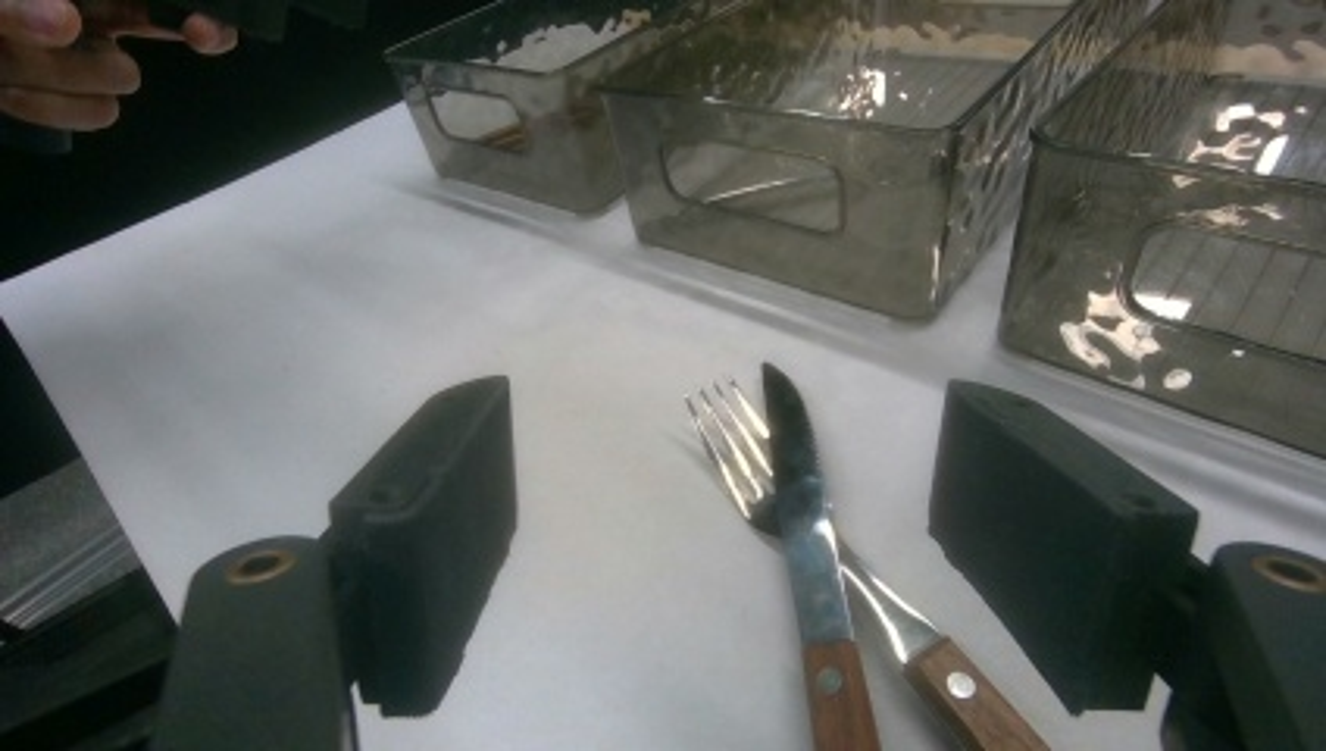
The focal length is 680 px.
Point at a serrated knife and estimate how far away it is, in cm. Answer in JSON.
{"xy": [805, 524], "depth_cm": 19.1}
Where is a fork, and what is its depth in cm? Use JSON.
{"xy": [720, 427], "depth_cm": 23.6}
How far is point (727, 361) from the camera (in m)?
0.260
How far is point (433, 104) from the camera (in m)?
0.389
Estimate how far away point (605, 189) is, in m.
0.357
